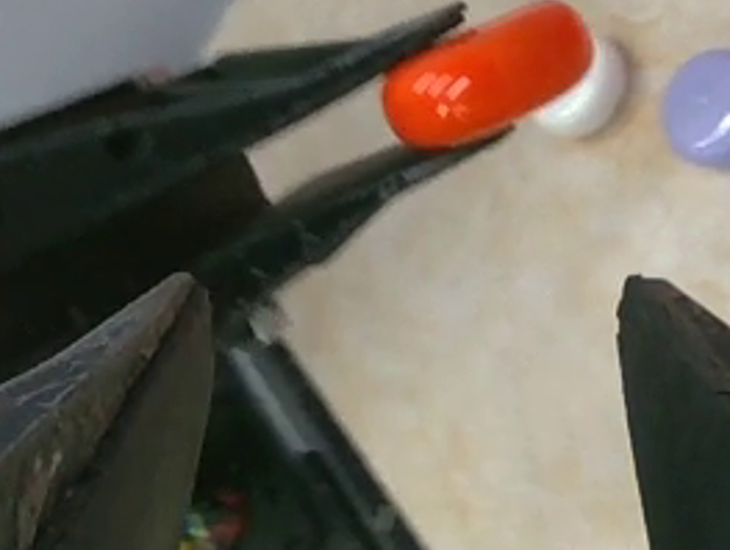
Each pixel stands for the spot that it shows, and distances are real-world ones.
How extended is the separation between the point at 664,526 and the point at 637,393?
0.063 feet

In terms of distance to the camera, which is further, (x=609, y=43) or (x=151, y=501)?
(x=609, y=43)

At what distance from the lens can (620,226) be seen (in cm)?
46.9

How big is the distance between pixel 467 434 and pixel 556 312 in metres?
0.073

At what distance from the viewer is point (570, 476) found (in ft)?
1.534

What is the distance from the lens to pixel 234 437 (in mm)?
630

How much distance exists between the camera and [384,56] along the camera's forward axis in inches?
9.44

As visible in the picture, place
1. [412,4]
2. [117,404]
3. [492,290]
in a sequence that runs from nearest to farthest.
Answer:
[117,404], [492,290], [412,4]

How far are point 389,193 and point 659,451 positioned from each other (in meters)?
0.129

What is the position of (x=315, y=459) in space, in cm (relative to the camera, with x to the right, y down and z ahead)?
(-2.5, 9.6, 59.1)

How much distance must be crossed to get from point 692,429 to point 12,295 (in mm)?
163

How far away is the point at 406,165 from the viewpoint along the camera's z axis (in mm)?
244

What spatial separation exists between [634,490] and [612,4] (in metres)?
0.219

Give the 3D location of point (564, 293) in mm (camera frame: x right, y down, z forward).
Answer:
(90, 8, 486)

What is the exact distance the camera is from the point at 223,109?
0.237 m

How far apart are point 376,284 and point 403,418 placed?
74 mm

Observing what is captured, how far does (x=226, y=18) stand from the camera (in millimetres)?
748

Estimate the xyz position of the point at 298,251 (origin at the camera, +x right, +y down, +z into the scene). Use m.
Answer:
(-0.014, -0.006, 0.244)

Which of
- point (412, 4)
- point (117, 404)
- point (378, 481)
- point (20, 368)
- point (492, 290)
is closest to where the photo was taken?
point (117, 404)

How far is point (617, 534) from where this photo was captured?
44.5 cm

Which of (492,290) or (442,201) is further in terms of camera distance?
(442,201)

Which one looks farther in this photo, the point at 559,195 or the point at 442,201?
the point at 442,201

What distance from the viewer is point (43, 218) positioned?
0.223 meters
